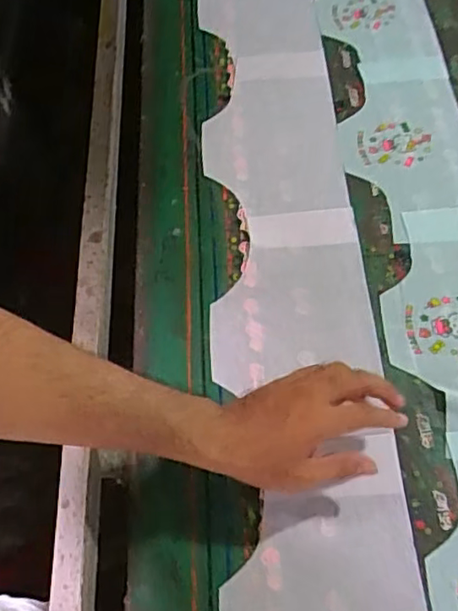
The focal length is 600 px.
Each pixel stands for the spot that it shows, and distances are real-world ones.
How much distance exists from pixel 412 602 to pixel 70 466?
12.98 inches

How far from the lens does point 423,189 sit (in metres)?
0.727

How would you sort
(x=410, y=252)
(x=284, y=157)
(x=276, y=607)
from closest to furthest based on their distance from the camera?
(x=276, y=607), (x=410, y=252), (x=284, y=157)

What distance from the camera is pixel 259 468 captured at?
1.553ft

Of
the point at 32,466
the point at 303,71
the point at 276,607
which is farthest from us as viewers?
the point at 32,466

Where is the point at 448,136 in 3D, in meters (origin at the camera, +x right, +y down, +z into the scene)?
(0.279, -0.214, 0.775)

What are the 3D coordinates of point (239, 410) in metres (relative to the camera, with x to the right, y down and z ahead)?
(0.009, 0.087, 0.494)

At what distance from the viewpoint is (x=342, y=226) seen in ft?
2.274

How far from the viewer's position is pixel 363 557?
50.6 cm

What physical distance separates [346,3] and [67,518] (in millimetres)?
825

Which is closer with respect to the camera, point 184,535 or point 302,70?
point 184,535

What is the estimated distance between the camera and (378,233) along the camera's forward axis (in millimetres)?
690

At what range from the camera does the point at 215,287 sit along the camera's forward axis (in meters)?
0.662

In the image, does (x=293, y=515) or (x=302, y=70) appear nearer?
(x=293, y=515)

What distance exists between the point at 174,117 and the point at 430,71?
1.148ft

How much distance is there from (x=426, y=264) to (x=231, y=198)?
24.4cm

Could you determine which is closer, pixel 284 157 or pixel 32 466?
pixel 284 157

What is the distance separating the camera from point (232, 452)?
472 mm

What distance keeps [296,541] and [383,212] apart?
387mm

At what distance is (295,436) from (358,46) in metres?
0.636

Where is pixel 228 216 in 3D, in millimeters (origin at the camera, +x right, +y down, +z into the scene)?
(0, -104, 723)

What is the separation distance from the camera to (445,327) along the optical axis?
62.2cm

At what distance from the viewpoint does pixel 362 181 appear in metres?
0.737
